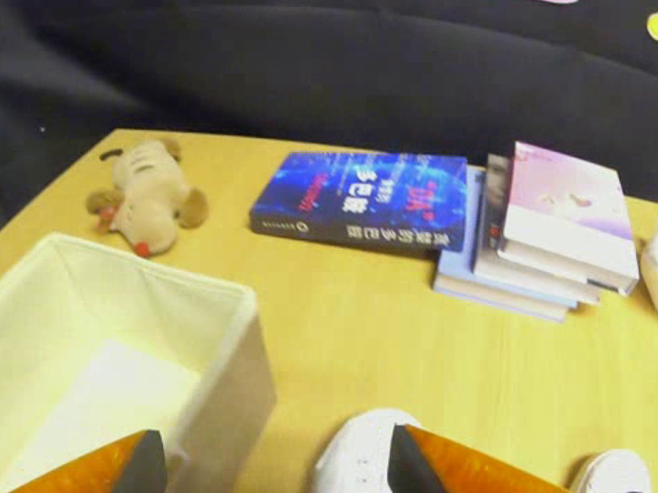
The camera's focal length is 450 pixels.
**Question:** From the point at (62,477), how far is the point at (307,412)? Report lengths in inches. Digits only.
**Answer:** 12.3

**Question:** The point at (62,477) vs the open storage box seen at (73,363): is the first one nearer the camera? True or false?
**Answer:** True

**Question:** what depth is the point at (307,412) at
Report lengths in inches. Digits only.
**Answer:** 15.1

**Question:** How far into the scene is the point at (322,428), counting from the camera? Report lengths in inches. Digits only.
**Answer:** 14.5

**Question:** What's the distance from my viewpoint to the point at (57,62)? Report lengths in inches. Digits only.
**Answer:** 31.1

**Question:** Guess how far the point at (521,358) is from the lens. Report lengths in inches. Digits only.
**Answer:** 17.0

